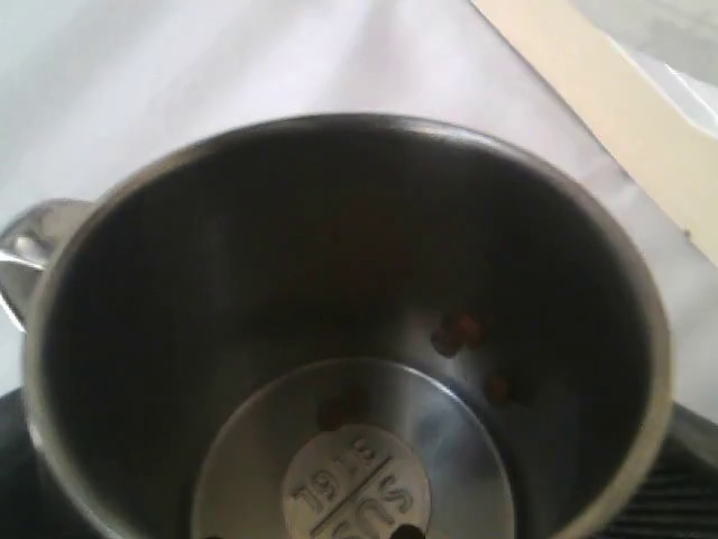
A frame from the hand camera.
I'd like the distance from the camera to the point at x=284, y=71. 54.2 cm
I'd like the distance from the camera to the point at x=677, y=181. 49.1 cm
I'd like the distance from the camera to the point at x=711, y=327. 54.2 cm
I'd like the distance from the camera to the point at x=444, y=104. 54.1 cm
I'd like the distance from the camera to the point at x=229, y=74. 54.2 cm
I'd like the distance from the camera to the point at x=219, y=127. 54.1 cm
